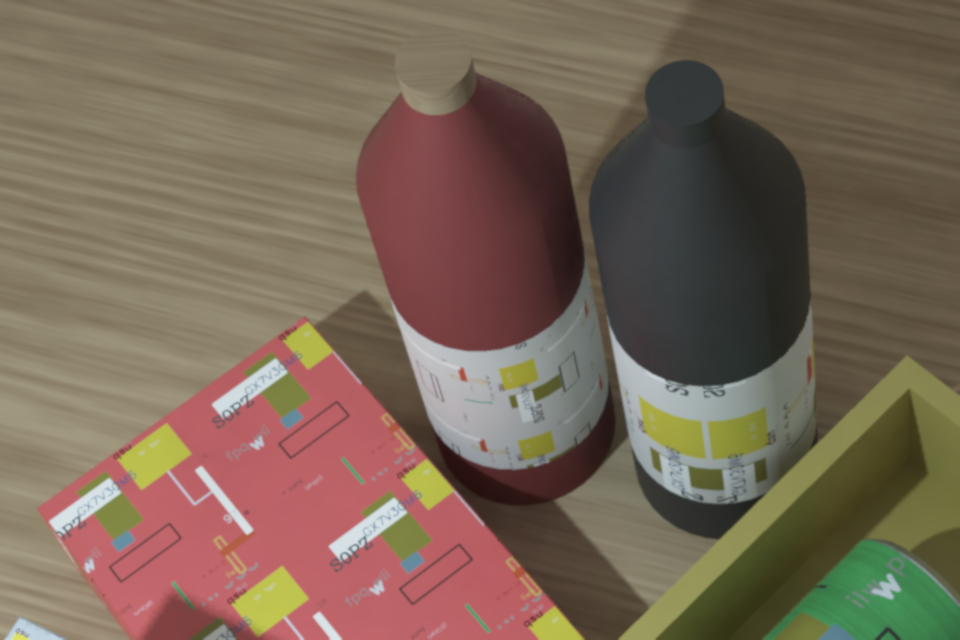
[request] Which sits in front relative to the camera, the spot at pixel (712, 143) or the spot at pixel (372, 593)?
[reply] The spot at pixel (712, 143)
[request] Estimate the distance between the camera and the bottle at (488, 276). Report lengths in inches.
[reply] 43.3in
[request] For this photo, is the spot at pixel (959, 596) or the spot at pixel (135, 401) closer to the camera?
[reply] The spot at pixel (959, 596)
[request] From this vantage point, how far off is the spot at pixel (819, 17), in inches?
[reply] 55.3in
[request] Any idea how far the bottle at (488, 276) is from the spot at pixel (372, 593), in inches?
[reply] 7.3in
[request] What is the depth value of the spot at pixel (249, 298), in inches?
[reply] 53.8in
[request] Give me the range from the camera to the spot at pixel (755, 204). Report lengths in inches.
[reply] 41.4in
